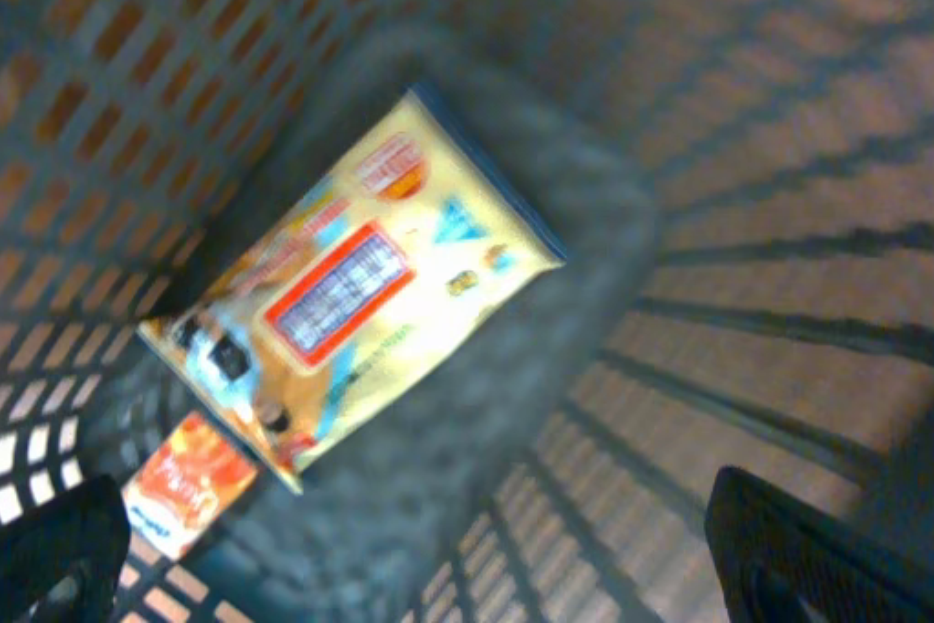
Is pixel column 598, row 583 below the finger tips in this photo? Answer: yes
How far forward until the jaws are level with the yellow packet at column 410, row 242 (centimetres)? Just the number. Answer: 24.0
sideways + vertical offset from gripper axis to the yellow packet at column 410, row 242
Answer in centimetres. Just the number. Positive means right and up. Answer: [-0.6, -4.7]
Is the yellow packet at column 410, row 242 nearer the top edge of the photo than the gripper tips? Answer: yes
